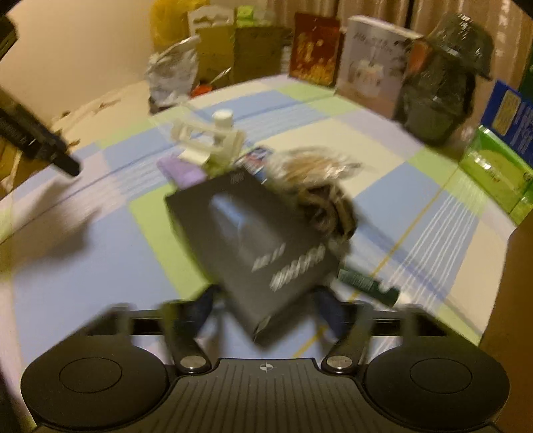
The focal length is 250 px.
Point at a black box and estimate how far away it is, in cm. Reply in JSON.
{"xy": [241, 232], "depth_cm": 14.6}
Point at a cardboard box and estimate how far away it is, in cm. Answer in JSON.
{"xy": [376, 47], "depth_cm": 31.4}
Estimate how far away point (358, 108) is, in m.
0.409
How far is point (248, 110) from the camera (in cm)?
36.9
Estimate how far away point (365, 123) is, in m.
0.373
